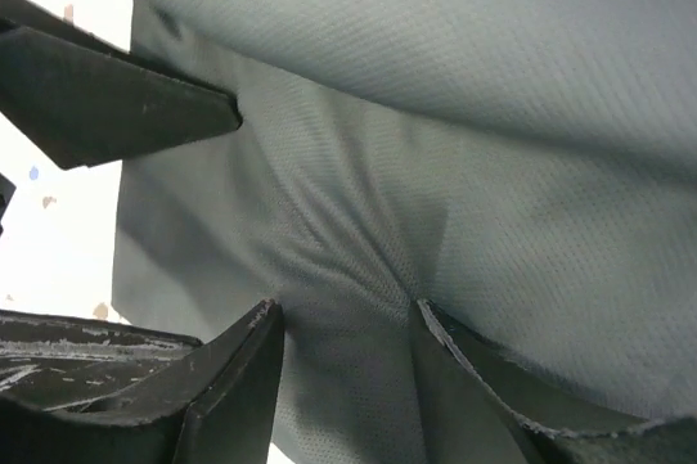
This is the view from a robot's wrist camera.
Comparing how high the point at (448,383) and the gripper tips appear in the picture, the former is lower.
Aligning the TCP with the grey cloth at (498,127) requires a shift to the right.
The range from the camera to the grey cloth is 0.100 m.
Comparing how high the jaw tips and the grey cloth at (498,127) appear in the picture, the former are lower.
